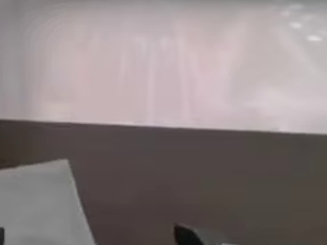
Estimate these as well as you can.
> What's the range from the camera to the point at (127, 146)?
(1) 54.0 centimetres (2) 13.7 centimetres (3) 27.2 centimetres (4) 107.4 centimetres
1
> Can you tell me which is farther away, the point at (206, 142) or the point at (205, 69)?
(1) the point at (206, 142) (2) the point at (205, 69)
2
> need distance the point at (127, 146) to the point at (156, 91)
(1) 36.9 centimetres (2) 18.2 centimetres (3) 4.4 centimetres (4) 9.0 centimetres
2
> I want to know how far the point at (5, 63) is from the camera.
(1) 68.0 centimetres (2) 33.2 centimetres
1
